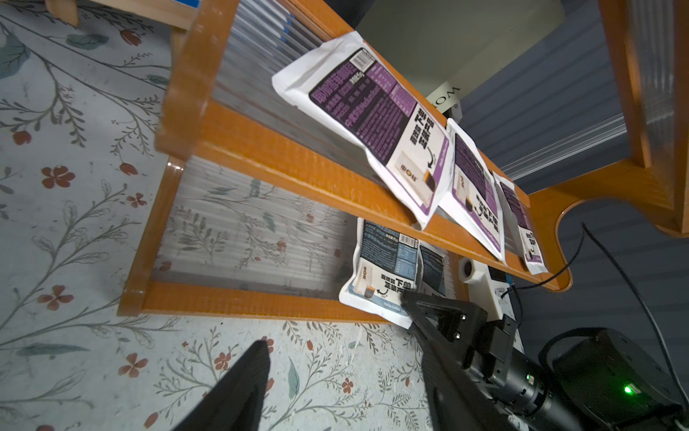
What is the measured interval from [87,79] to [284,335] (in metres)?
0.270

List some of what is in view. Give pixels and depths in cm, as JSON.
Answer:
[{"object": "grey-blue pouch", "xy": [384, 268], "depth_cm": 29.7}]

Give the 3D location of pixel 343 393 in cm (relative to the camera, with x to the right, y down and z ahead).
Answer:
(0.0, 17.8, 25.7)

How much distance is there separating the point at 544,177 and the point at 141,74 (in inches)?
35.42

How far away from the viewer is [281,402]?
0.217m

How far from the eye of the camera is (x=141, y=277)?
171 mm

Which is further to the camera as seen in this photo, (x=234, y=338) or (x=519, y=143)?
(x=519, y=143)

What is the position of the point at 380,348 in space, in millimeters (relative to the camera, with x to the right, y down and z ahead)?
(47, 160, 308)

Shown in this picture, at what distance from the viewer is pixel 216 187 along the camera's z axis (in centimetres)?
24.1

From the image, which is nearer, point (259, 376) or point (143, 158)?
point (259, 376)

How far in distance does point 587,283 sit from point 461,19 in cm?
66.2

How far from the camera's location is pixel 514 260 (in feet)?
0.835

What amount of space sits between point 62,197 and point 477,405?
0.264 m

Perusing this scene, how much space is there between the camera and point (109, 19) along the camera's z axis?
0.748ft

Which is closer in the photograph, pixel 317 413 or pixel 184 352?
pixel 184 352

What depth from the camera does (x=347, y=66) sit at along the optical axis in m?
0.158

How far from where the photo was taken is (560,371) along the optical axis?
0.715ft

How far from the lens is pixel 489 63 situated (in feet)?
0.758
